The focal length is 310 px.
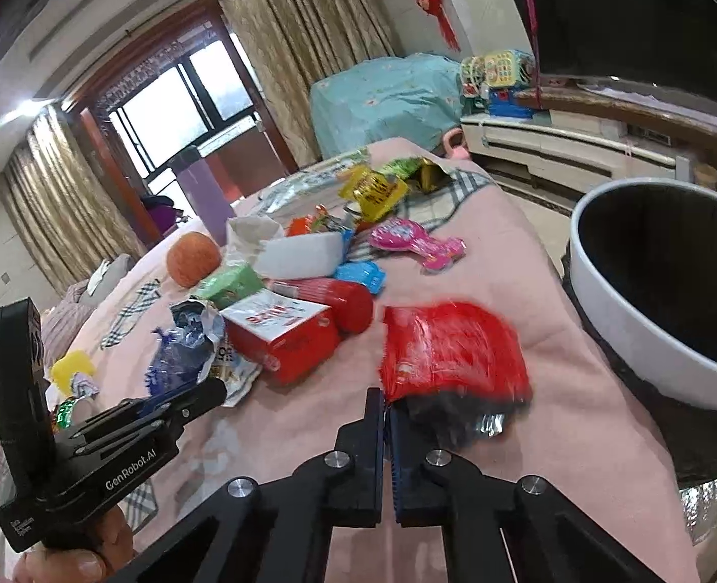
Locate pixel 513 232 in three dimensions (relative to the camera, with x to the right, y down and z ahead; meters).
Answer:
(0.124, -0.050, 0.229)

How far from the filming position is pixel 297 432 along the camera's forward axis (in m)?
0.154

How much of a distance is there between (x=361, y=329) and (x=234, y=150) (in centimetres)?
315.3

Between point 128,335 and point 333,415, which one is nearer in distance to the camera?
point 333,415

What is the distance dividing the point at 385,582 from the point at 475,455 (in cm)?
6.6

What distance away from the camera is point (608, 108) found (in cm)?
56.6

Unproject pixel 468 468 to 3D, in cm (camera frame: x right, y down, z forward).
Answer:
(2.9, 4.7, 7.0)

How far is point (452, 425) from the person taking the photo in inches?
4.16

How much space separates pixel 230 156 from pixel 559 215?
2.892 meters

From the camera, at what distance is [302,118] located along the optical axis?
1.920 m

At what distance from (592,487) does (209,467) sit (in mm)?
202

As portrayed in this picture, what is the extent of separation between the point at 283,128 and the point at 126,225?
1.336 metres

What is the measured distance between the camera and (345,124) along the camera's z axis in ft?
4.867

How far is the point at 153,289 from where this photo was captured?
1.595ft

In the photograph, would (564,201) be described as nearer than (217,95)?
Yes

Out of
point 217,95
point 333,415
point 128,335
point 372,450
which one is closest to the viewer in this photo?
point 372,450

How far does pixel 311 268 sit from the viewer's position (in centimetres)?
25.3

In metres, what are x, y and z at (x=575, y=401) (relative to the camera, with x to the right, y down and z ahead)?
(0.094, 0.047, 0.107)

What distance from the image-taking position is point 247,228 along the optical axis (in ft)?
1.183

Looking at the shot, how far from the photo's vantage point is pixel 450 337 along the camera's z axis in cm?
11.8

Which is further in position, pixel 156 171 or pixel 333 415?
pixel 156 171

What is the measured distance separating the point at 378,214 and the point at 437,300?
0.154 m

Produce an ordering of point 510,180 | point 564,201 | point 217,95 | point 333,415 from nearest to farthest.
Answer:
1. point 333,415
2. point 564,201
3. point 510,180
4. point 217,95
